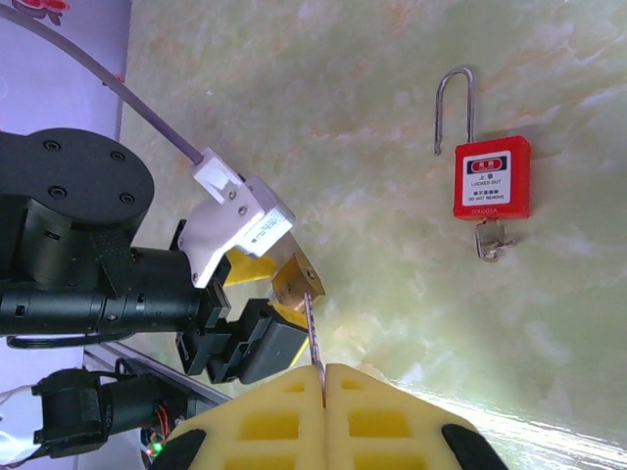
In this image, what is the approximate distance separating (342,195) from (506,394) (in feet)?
0.606

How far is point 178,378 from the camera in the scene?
486 mm

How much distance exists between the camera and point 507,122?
23.4cm

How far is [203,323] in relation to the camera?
0.240m

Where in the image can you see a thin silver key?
[313,328]

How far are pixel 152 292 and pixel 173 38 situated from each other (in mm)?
495

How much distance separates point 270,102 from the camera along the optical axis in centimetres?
39.8

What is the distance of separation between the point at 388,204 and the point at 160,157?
41.5cm

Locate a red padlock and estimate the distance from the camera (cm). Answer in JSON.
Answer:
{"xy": [492, 179], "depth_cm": 21.8}

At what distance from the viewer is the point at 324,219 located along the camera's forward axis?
33.3 centimetres

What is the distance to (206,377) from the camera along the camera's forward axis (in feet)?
1.444

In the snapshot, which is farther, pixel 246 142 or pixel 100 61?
pixel 100 61

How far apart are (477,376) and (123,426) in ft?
1.399

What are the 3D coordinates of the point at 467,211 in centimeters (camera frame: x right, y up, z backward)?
(9.0, 1.5, -22.7)

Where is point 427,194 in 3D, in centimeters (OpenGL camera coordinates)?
(7.8, 2.9, -26.8)

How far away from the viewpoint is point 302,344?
0.895ft

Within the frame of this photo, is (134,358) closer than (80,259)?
No

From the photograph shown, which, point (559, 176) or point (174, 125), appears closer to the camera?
point (559, 176)

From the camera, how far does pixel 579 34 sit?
0.212 metres
